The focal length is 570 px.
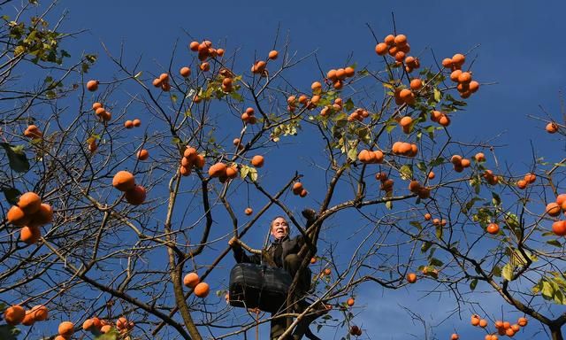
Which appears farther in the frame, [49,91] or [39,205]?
[49,91]

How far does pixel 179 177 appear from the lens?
156 inches

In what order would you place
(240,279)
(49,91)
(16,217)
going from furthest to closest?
(49,91) → (240,279) → (16,217)

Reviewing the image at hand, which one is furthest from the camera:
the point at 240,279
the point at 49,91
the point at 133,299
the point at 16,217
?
the point at 49,91

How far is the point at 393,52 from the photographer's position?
3.80 metres

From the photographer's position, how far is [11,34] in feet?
14.6

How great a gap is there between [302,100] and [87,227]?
6.39ft

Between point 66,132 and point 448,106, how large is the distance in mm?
2762

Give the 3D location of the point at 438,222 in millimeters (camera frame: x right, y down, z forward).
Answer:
(1114, 378, 4109)

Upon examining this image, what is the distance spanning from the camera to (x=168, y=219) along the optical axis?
3.86 metres

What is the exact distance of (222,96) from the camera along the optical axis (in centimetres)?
403

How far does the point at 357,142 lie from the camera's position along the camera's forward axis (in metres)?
3.85

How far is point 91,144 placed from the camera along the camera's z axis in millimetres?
3967

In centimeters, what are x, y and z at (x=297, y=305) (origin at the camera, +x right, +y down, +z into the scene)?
(11, 97, 413)

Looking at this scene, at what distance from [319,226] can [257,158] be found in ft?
2.99

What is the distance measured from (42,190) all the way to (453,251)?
2979mm

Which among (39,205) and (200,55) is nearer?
(39,205)

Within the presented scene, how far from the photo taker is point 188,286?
2895 mm

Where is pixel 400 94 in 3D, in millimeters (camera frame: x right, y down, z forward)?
(726, -468, 3545)

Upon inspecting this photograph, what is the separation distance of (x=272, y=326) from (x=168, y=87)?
1.88 meters

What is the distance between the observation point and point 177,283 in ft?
11.7

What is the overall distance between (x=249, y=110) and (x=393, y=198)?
1.20 m

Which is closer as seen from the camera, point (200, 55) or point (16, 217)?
point (16, 217)
